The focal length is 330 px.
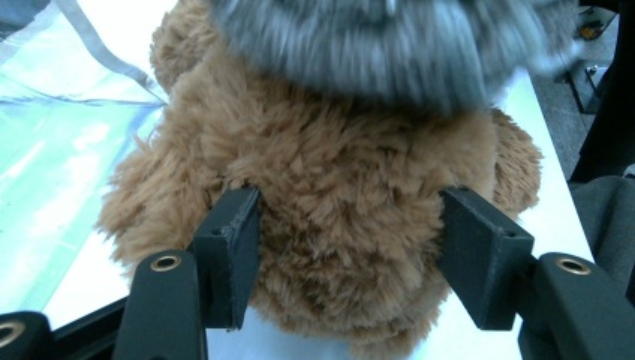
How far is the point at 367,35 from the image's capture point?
0.231 feet

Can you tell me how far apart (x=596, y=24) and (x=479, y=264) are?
1675 mm

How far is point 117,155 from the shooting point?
0.244m

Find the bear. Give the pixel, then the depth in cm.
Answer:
(337, 195), 8.0 cm

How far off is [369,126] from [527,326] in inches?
2.08

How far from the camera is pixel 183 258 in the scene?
0.204ft

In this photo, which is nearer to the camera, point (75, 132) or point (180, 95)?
point (180, 95)

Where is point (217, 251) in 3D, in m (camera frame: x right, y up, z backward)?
(-0.020, -0.014, -0.064)

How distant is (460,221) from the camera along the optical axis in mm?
78

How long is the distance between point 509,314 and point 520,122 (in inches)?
7.89

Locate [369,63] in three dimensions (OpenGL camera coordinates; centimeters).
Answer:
(1.1, 2.5, -7.1)

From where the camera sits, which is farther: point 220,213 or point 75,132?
point 75,132

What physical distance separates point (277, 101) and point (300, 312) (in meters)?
0.057

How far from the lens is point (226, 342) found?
0.161 metres

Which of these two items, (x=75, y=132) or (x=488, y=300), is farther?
(x=75, y=132)

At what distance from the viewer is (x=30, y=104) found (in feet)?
0.950

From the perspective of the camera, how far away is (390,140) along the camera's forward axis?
0.262 feet

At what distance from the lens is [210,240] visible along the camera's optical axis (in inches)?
2.52
